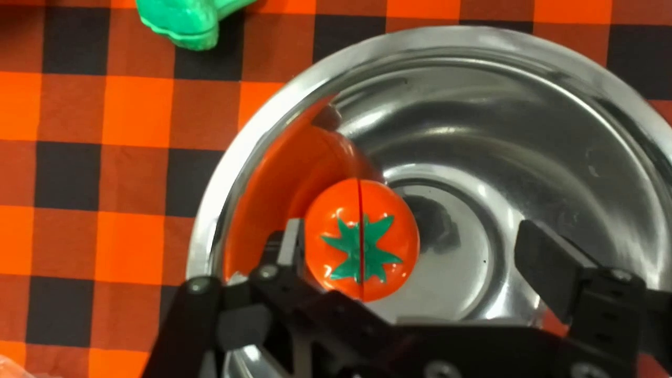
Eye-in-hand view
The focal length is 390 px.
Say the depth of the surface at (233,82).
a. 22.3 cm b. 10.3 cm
a
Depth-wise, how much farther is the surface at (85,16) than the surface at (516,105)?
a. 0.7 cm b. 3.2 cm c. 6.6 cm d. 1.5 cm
c
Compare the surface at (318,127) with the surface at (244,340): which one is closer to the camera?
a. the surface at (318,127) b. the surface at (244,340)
b
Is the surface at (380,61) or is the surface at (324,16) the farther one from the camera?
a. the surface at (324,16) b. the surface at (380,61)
a
